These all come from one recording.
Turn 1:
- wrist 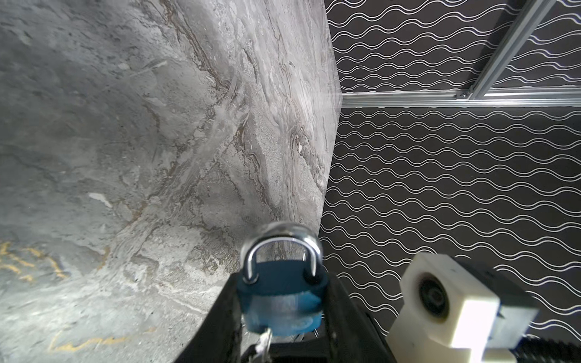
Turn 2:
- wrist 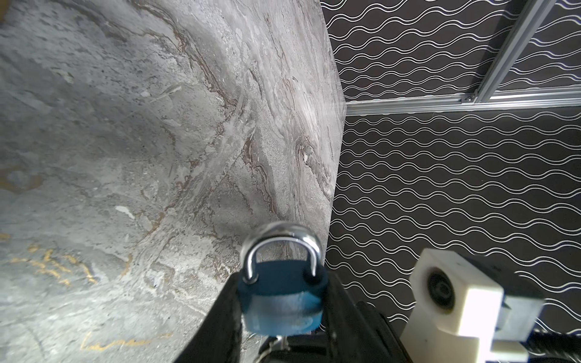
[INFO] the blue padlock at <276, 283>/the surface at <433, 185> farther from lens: surface at <433, 185>
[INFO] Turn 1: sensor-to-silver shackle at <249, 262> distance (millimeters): 79
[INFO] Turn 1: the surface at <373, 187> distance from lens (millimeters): 665
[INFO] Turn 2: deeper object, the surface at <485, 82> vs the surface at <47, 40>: surface at <485, 82>
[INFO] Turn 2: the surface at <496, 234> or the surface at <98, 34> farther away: surface at <496, 234>
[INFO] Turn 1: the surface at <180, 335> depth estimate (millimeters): 193
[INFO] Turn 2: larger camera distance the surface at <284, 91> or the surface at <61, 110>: surface at <284, 91>
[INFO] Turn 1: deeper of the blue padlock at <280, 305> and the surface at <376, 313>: surface at <376, 313>
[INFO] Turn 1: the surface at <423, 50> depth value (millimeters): 548
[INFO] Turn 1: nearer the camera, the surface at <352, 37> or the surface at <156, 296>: surface at <156, 296>
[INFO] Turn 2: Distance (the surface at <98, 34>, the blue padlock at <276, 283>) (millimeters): 164
